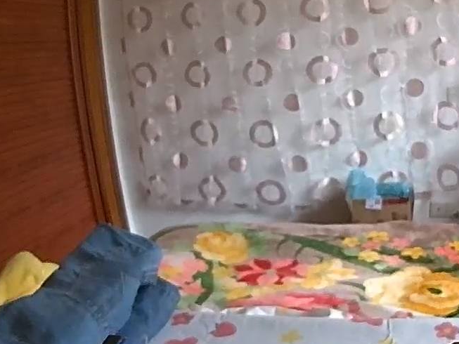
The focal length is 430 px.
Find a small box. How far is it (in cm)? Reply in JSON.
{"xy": [363, 209], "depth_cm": 200.9}
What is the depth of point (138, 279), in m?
0.534
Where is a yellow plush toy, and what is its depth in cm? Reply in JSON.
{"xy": [24, 272], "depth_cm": 79.7}
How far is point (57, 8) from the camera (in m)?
1.129
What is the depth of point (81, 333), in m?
0.440
